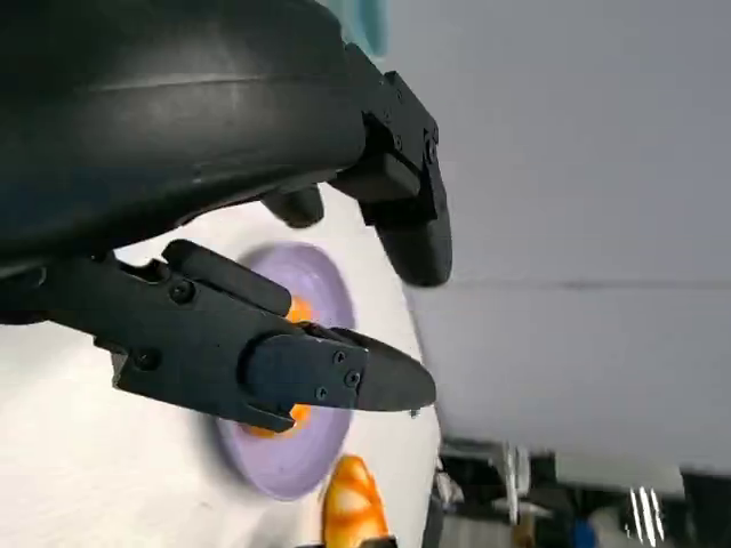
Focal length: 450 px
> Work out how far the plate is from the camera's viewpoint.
Around 39.2 centimetres
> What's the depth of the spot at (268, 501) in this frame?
Around 32.8 centimetres
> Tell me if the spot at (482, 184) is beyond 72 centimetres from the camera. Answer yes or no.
No
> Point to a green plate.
No green plate in this image
